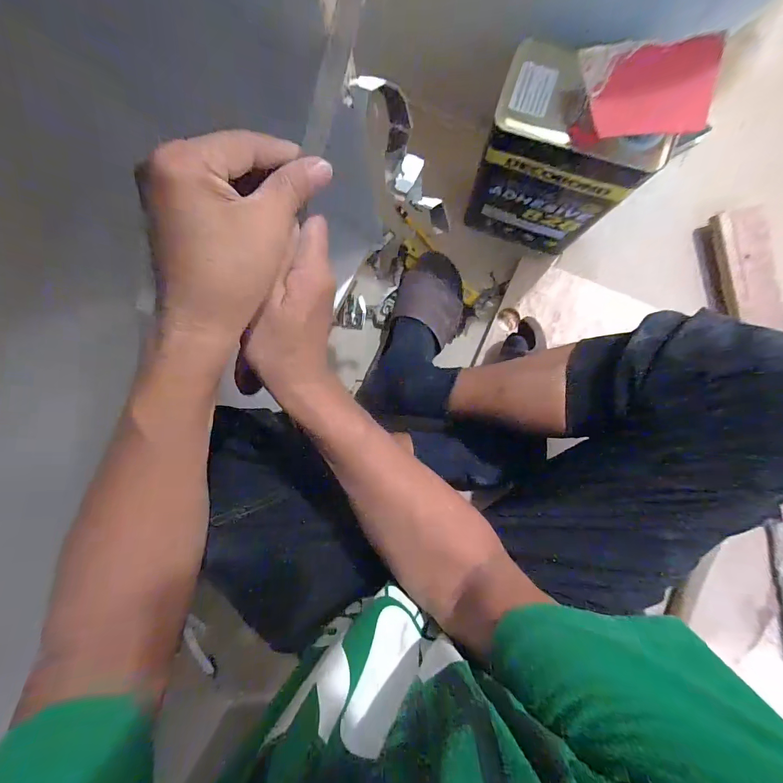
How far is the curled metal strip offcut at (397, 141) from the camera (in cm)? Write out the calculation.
Opposite edges: (363, 75), (438, 232)
Actual span ~ 13.5 cm
Span in pixels = sqrt((438 - 363)**2 + (232 - 75)**2) = 174 px
Focal length ~ 380 px
Depth = focal length * actual span / span in pixels = 380 * 13.5 / 174 = 29.5 cm
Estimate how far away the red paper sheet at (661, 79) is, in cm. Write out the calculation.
Opposite edges: (579, 62), (724, 45)
Actual span ~ 12.2 cm
Span in pixels = sqrt((724 - 579)**2 + (62 - 45)**2) = 146 px
Depth = focal length * actual span / span in pixels = 380 * 12.2 / 146 = 31.8 cm
